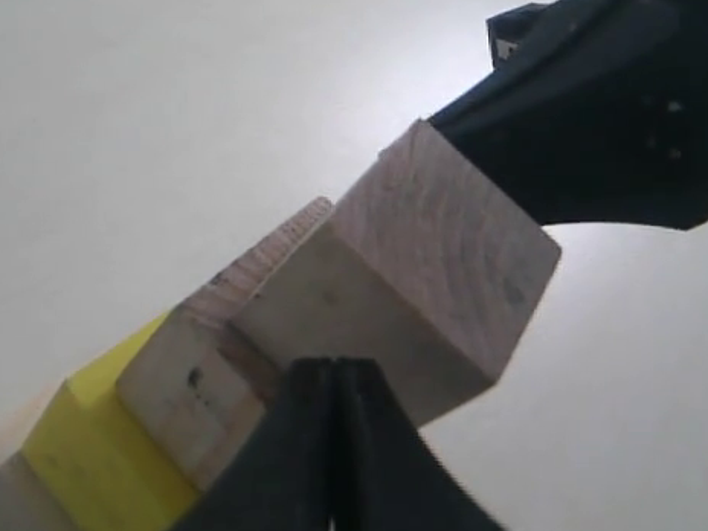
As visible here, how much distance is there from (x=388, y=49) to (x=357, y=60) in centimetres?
3.5

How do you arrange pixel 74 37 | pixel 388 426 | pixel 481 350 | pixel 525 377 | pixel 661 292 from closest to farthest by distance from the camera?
pixel 388 426 < pixel 481 350 < pixel 74 37 < pixel 525 377 < pixel 661 292

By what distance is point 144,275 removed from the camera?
354 millimetres

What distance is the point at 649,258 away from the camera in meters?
0.58

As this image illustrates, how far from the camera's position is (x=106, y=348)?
32.9cm

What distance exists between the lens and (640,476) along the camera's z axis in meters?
0.47

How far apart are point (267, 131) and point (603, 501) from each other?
0.29 metres

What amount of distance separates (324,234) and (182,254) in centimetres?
26.2

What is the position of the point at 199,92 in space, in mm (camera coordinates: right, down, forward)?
(-89, -99, 424)

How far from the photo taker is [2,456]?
218 millimetres

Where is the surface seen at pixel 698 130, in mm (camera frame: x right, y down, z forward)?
(81, -32, 178)

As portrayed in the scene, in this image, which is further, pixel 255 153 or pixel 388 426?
pixel 255 153

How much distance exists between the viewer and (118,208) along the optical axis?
1.191ft

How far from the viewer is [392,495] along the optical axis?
80 millimetres

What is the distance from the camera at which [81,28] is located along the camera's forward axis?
1.314ft

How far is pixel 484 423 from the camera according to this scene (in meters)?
0.42

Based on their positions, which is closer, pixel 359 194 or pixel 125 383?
pixel 359 194

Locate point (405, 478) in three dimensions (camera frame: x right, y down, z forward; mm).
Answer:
(5, 23, 84)

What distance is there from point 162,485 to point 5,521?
0.09 m

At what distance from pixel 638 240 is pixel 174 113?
0.37 meters

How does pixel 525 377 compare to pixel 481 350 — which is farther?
pixel 525 377

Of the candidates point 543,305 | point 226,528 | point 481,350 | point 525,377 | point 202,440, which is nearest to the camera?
point 226,528

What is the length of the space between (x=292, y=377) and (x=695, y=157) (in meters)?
0.12
